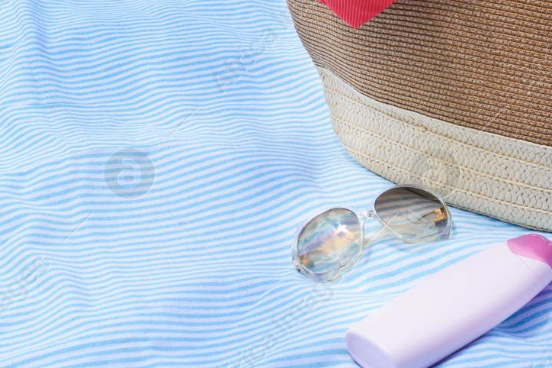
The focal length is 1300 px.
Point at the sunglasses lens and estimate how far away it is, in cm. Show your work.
Pixel: (329, 243)
Opposite edges: (303, 273), (356, 214)
Size in the image = sqrt((356 - 303)^2 + (273 - 214)^2) = 79 px
Physical size: about 6.3 cm
Distance from the camera = focal length * physical size / size in the image = 1300 * 6.3 / 79 = 103.7 cm
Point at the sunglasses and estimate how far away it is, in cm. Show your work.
Pixel: (350, 230)
Opposite edges: (292, 257), (445, 204)
Size in the image = sqrt((445 - 292)^2 + (257 - 204)^2) = 162 px
Physical size: about 13.1 cm
Distance from the camera = focal length * physical size / size in the image = 1300 * 13.1 / 162 = 105.1 cm
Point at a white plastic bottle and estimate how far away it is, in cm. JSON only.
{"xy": [451, 307], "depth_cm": 95.1}
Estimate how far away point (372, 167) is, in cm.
113.5
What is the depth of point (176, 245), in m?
1.061
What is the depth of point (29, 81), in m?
1.219
